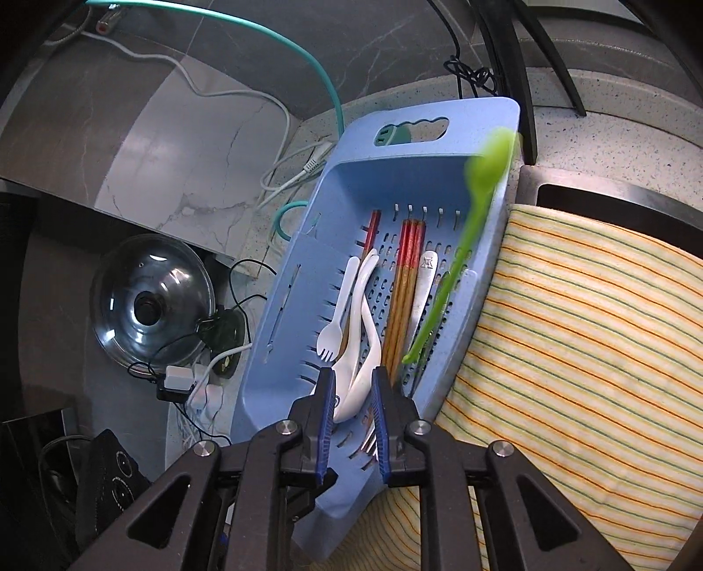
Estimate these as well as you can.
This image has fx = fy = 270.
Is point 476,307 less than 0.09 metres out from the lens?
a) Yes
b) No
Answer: b) No
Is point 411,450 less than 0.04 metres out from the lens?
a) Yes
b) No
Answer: b) No
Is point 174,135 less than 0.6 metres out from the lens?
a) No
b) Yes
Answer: b) Yes
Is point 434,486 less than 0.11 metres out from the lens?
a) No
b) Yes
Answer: b) Yes
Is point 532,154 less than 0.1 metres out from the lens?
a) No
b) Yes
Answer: a) No
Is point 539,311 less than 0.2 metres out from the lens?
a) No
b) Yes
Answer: b) Yes
